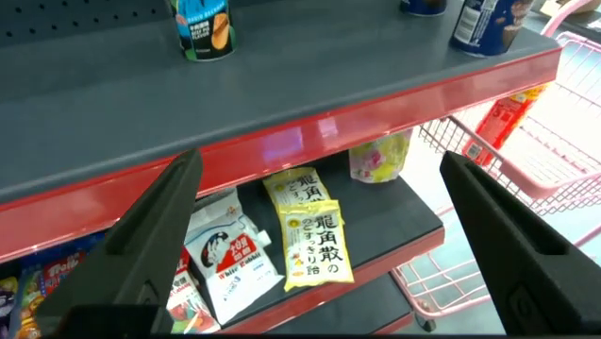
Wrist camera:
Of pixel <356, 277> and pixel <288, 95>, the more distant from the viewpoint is pixel <356, 277>.
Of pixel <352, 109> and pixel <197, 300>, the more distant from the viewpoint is pixel <197, 300>.
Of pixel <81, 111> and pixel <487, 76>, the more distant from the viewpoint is pixel <487, 76>.
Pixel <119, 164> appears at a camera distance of 23.8 cm.
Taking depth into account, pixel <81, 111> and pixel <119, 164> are 9.7 cm apart.
